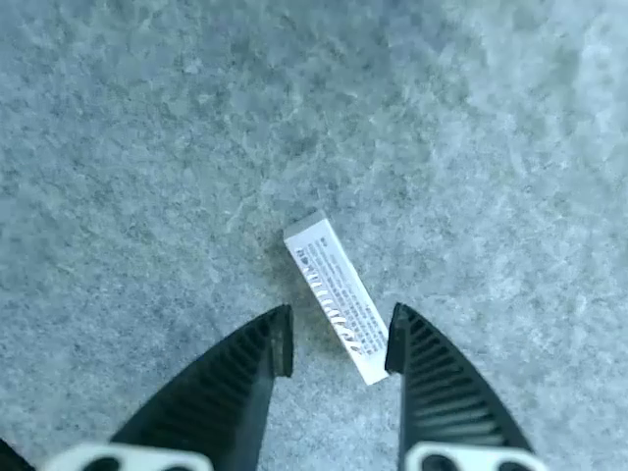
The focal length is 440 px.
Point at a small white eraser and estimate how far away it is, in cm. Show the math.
Pixel: (334, 292)
Edge pixels: (300, 221), (386, 377)
Size in pixels = √((386 − 300)² + (377 − 221)²) = 178 px
True size ≈ 6.1 cm
Depth = focal length × true size ÷ size in pixels = 440 × 6.1 ÷ 178 = 15.1 cm
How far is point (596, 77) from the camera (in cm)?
14.4
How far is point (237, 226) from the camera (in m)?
0.15
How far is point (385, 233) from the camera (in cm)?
15.4
